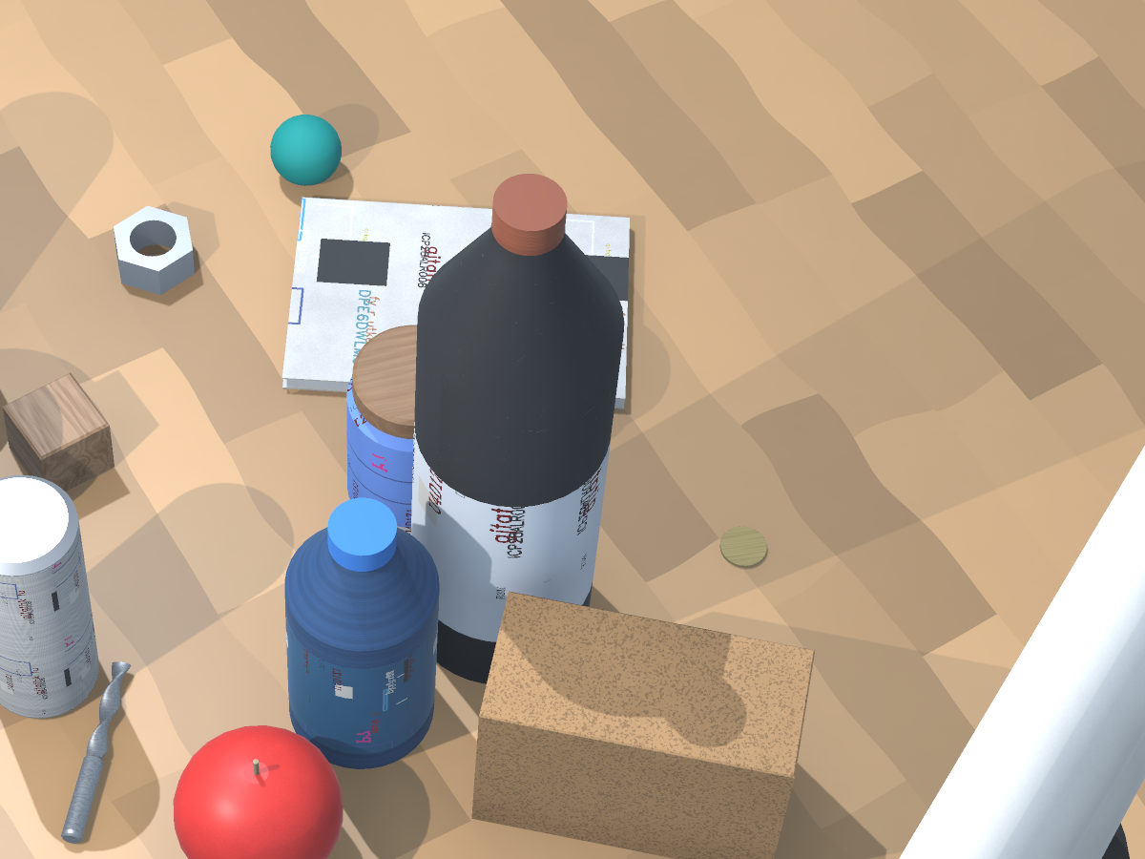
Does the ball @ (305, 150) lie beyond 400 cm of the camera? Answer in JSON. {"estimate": false}
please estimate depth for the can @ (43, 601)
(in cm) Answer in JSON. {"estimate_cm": 128}
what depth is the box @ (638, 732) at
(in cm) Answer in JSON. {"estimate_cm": 127}
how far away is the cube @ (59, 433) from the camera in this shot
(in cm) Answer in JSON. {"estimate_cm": 142}
